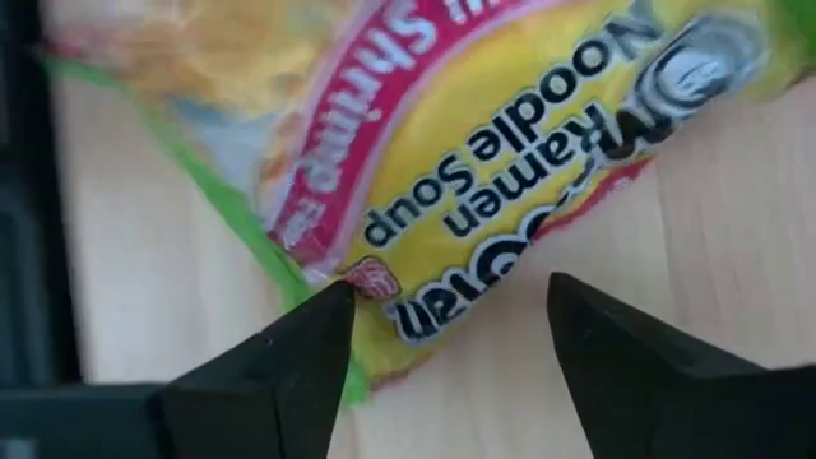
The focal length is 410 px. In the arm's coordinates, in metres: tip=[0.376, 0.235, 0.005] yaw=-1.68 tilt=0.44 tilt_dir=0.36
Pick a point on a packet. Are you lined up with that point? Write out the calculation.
Packet: at (417, 128)
Going straight down, the gripper lands at: (447, 298)
Gap right in the picture ≈ -0.005 m
Gap up in the picture ≈ 0.042 m
Picture right, in the arm's axes = (cos(yaw), sin(yaw)) = (cos(-1.68), sin(-1.68)) = (-0.109, -0.994)
Picture up, in the arm's axes = (-sin(yaw), cos(yaw)) = (0.994, -0.109)
Move = gap right × picture right + gap up × picture up = -0.005 × (-0.109, -0.994) + 0.042 × (0.994, -0.109) = (0.042, 0.000) m
Goal = tip + move = (0.376, 0.235) + (0.042, 0.000) = (0.418, 0.235) m
Distance to move = √(0.042² + 0.000²) = 0.042 m
Lined up (within 0.02 m)? 0.042 ≥ 0.02, so no
